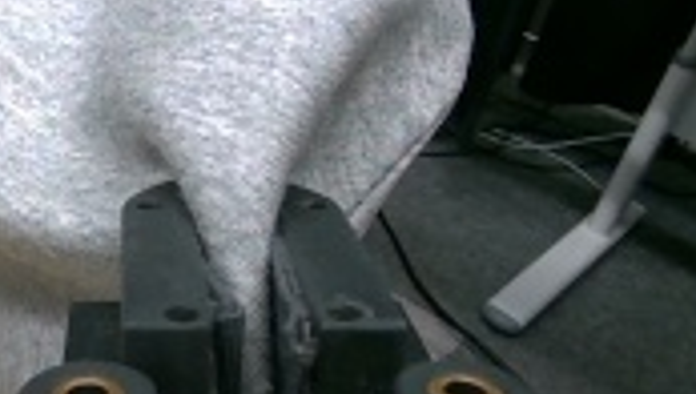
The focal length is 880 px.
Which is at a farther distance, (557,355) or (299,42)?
(557,355)

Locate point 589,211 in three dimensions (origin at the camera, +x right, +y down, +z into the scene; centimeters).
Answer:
(46.4, 2.8, 189.6)

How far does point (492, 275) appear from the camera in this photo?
1665 millimetres

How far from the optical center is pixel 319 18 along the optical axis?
13.1 cm

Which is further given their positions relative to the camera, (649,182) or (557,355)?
(649,182)

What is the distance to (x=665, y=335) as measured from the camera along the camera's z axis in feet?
5.403

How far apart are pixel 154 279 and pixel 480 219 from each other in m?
1.731

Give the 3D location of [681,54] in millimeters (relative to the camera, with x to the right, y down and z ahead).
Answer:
(524, -232, 1566)

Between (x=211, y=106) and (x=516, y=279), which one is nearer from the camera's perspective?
(x=211, y=106)

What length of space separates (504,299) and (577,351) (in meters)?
0.141

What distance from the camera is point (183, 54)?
12.9cm

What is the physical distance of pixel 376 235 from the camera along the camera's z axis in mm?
1679

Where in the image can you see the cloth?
(6, 90)

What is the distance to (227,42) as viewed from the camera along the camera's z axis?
5.03 inches

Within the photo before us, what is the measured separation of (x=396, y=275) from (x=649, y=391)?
0.431 m

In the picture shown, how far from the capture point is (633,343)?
5.295 ft

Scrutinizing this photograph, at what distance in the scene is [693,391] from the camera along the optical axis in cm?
155.7

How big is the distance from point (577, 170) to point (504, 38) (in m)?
0.328
